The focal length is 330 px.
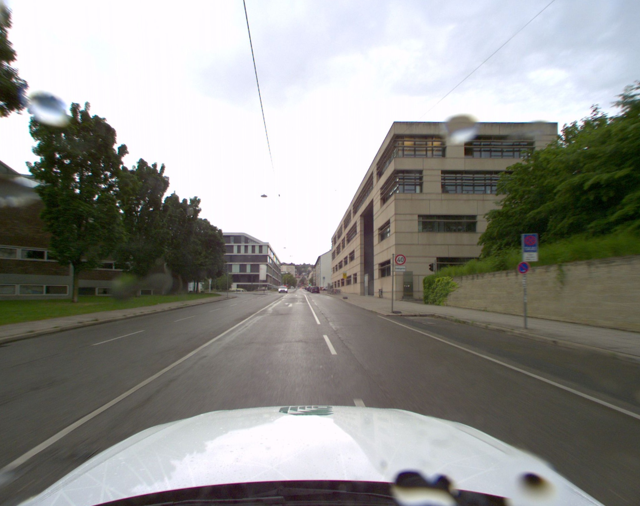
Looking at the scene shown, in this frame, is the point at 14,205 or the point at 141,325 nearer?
the point at 141,325

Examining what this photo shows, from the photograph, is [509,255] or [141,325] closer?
[141,325]

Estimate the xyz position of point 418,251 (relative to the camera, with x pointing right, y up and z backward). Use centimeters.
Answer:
(959, 1, -3298)

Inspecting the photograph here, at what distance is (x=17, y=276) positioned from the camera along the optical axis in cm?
2427

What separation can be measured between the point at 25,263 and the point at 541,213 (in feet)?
117

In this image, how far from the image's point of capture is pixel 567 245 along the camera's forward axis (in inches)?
528

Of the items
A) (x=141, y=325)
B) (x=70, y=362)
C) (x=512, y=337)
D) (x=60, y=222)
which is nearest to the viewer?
(x=70, y=362)

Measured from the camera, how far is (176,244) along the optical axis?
42312mm

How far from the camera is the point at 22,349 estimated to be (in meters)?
7.61

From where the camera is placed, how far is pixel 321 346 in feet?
25.9

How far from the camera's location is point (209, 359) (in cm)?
646

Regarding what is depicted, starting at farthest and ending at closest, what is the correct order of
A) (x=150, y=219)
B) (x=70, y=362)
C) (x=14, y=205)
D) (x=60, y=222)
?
(x=150, y=219), (x=14, y=205), (x=60, y=222), (x=70, y=362)

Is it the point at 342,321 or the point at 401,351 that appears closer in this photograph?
the point at 401,351

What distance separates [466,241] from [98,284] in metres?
39.2

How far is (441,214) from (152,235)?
2914 centimetres

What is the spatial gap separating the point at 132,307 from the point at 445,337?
65.6ft

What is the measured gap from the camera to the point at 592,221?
51.0 feet

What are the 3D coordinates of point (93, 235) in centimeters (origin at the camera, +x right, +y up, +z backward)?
(-1581, 117, -2192)

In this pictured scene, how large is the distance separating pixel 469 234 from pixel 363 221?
2103 centimetres

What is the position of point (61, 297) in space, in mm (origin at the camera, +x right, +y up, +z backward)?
(-22073, -3747, -26252)

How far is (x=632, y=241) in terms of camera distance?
36.4 feet

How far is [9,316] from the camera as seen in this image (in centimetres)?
1286

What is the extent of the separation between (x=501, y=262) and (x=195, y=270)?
42.2m
